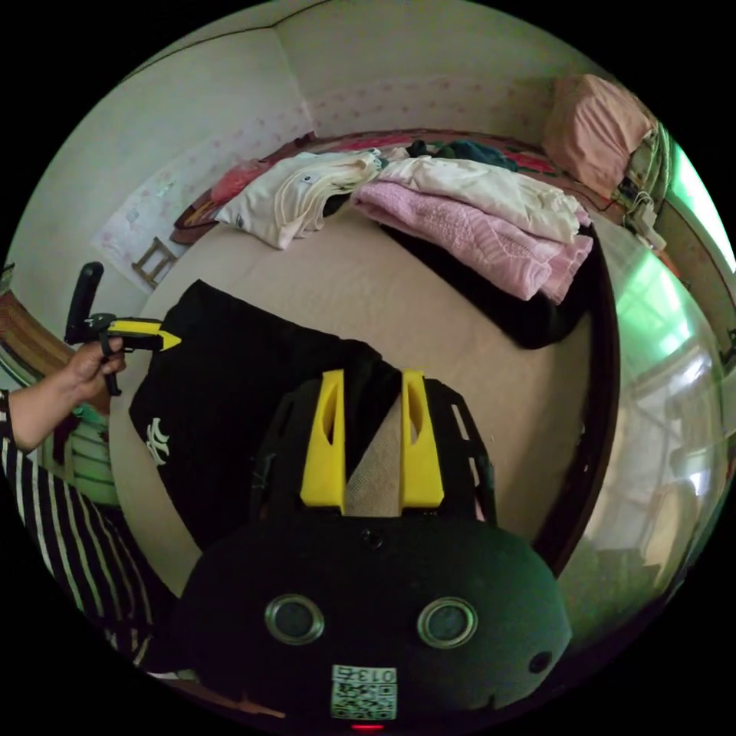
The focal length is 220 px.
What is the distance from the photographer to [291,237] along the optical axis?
349 mm

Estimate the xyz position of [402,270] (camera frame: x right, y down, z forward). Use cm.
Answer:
(4.3, -13.8, 26.4)

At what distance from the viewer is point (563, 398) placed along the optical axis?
0.16 metres

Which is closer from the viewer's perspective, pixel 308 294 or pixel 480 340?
pixel 480 340

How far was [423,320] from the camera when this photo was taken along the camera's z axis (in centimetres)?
22.8

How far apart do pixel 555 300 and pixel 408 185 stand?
0.25 meters

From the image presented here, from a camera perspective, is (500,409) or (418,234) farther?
(418,234)

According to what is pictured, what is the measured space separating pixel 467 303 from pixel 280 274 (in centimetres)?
29.1

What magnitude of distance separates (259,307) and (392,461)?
287mm

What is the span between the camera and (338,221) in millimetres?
353

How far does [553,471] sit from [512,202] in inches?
12.92

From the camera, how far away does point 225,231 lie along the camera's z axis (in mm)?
518

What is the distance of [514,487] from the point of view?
0.485 ft

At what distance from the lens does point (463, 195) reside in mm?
212

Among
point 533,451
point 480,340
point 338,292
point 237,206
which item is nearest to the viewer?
point 533,451

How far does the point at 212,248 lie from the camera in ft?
1.59

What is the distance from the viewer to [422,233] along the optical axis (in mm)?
252

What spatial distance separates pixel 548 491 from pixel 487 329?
0.17 meters

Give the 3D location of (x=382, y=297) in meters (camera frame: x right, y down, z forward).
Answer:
(0.014, -0.095, 0.253)

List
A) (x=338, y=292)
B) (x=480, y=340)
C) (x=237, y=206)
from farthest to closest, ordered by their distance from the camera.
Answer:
(x=237, y=206), (x=338, y=292), (x=480, y=340)

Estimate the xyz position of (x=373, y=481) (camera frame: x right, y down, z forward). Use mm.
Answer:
(3, 93, 176)

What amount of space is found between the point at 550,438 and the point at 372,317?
0.23 metres

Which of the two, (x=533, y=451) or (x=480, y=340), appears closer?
(x=533, y=451)
